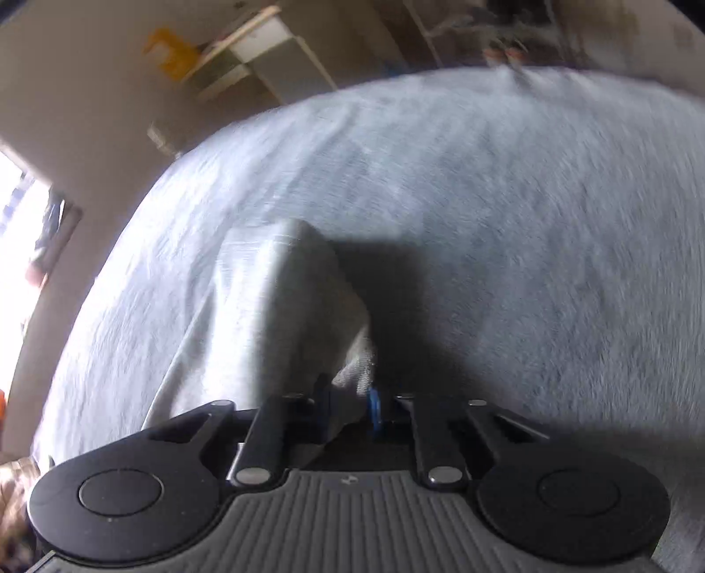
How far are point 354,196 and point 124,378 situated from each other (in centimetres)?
33.6

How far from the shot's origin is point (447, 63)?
0.903 metres

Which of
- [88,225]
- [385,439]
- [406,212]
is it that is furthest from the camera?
[88,225]

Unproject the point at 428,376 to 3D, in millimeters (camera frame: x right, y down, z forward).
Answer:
(38, 35, 151)

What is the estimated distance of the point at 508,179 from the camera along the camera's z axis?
18.1 centimetres

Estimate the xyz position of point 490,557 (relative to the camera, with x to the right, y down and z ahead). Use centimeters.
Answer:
(2.2, 4.0, 3.7)

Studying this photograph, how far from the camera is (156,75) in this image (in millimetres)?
1046

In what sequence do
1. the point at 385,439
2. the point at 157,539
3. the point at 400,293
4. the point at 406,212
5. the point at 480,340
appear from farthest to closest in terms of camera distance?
the point at 406,212, the point at 400,293, the point at 480,340, the point at 385,439, the point at 157,539

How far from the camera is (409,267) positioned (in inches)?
7.40

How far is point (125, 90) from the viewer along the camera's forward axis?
98.0cm

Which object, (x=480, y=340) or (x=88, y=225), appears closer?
(x=480, y=340)

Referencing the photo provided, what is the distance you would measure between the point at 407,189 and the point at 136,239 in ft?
1.934

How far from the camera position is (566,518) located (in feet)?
0.132

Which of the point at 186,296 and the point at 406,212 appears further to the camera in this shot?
the point at 186,296

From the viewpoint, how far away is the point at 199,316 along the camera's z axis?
25.5cm

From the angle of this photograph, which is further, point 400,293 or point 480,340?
point 400,293

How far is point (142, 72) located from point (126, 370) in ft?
4.845

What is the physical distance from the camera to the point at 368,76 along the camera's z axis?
1012 millimetres

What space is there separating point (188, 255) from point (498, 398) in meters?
0.363

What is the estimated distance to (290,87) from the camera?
39.06 inches

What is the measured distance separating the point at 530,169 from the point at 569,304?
0.327 feet

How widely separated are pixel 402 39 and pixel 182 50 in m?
0.907

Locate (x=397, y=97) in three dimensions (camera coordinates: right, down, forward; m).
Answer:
(0.052, -0.226, 0.309)
